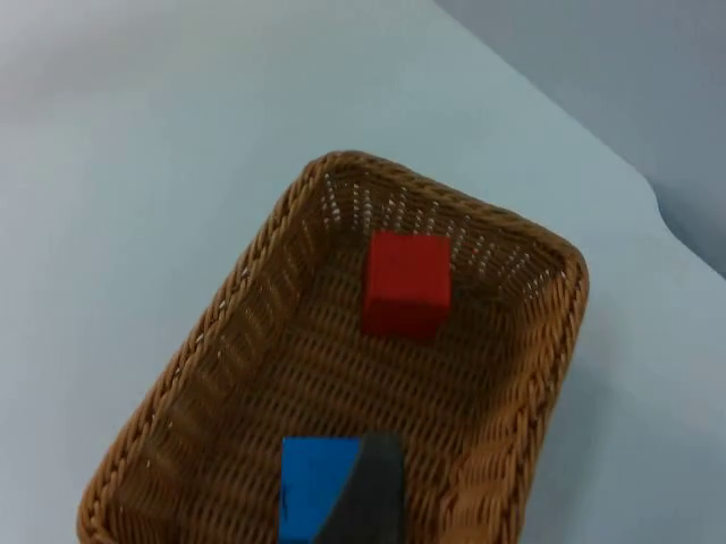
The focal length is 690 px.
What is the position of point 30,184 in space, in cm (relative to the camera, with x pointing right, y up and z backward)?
(-23.1, 7.5, -48.6)

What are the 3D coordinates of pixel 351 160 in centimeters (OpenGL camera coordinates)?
(-0.7, 8.6, -45.0)

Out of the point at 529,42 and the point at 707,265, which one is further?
the point at 529,42

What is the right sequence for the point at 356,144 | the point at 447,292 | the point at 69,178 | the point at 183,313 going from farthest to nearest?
1. the point at 356,144
2. the point at 69,178
3. the point at 183,313
4. the point at 447,292

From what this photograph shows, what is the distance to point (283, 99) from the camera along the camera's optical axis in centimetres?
56.0

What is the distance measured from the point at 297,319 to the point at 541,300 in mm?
157

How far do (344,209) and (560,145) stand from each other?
0.704 feet

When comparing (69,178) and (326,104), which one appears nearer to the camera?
(69,178)

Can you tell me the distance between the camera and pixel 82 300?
17.54 inches

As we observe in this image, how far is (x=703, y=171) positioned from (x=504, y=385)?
0.249 metres

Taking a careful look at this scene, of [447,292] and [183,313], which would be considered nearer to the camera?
[447,292]

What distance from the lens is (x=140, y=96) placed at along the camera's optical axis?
54.1 cm

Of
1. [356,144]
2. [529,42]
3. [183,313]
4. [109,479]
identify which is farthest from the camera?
[529,42]

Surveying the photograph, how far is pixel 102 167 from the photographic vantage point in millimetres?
502

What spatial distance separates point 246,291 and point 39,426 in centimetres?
14.3

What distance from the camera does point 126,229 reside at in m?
0.477

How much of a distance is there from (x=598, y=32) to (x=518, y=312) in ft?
0.772

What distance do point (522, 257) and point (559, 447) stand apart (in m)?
0.122

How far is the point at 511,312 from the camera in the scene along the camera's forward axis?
0.467 meters

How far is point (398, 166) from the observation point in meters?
0.454

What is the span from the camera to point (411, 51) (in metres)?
0.610

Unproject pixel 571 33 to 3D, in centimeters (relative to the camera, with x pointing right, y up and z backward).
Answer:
(16.5, 20.4, -55.1)

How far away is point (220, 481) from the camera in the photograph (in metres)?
0.389
